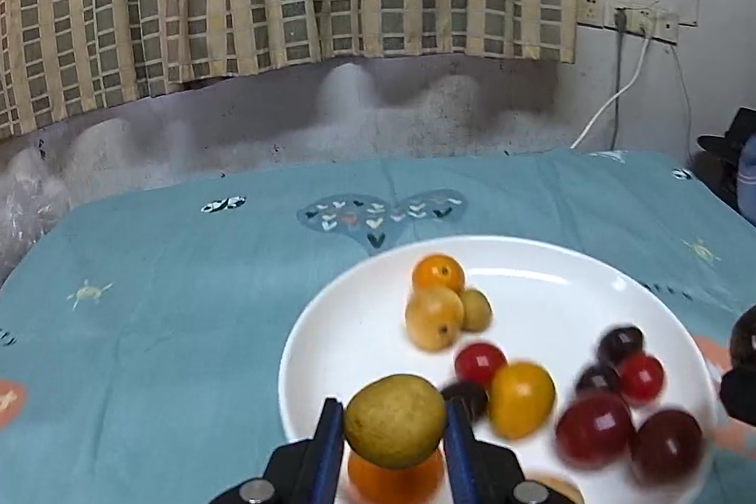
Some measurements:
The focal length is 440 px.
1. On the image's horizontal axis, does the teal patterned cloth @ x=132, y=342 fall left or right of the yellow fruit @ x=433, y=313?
left
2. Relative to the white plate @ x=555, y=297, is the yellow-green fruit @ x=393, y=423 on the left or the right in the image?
left
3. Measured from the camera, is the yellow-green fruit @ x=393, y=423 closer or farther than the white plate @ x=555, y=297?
closer
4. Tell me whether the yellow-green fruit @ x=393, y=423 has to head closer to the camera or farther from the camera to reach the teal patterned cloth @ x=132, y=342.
farther
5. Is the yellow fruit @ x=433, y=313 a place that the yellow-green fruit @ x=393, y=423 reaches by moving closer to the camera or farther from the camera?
farther
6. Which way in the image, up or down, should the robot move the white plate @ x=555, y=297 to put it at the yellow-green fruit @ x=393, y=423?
down
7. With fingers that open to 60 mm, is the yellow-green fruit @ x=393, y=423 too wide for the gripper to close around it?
no
